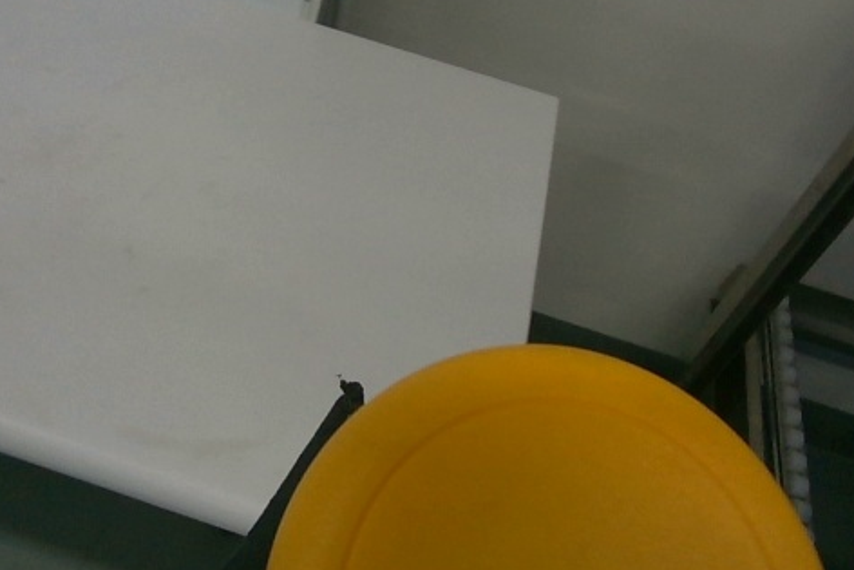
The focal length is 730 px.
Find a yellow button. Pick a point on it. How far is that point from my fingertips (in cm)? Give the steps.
Where the fingertips would meet: at (461, 421), depth: about 10.1 cm
Yellow button: at (552, 522), depth: about 7.3 cm
Ahead = object depth - fingertip depth = 7.3 - 10.1 = -2.8 cm
Right of the fingertips: about 0.7 cm
Down from the fingertips: about 0.4 cm
Total distance = sqrt(ahead^2 + right^2 + down^2) = sqrt((-2.8)^2 + 0.7^2 + 0.4^2) = 2.9 cm
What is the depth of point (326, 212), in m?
0.515
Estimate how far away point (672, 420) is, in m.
0.078
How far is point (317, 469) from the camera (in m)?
0.078
